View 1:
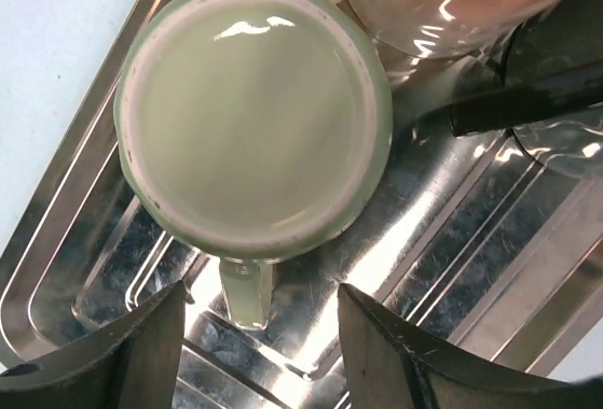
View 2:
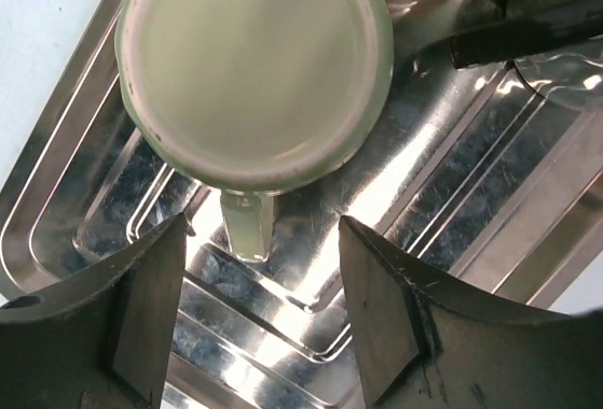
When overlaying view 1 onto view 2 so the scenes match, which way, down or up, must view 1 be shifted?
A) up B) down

A)

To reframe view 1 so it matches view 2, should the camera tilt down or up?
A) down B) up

A)

